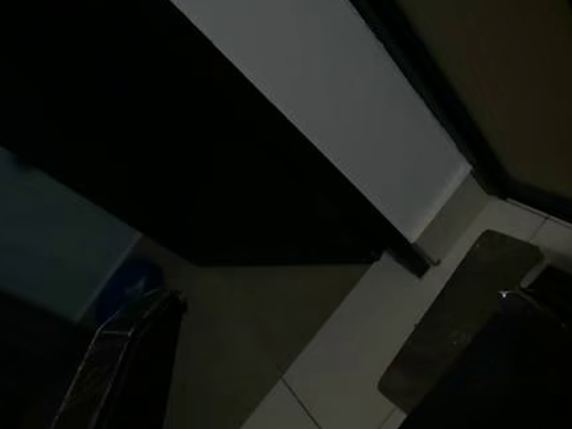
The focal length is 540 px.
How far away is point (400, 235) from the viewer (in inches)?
40.75

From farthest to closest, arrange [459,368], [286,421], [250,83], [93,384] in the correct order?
[286,421] → [459,368] → [250,83] → [93,384]

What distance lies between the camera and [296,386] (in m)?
1.16

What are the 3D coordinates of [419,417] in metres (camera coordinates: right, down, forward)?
(0.239, 0.363, 0.939)

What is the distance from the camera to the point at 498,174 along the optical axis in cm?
104.6

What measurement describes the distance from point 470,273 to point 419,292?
0.368ft

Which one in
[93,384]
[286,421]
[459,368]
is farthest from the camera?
[286,421]

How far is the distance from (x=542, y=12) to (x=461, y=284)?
22.53 inches

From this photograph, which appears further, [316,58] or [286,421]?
[286,421]

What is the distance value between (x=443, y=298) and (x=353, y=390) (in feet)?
0.84

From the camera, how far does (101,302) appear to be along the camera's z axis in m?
1.69

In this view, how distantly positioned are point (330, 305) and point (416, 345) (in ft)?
0.85

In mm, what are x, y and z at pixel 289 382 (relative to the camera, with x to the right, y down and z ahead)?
(10, 372, 1182)

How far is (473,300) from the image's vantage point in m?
1.01

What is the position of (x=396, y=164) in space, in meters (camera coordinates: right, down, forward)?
(0.201, -0.091, 0.977)

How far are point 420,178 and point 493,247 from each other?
0.21 metres

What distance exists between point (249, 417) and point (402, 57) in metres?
0.82

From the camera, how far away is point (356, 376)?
1.08 m

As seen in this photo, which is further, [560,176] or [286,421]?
[286,421]

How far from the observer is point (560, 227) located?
38.56 inches

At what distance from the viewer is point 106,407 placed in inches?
2.81

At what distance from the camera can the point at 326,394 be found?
109.8 cm
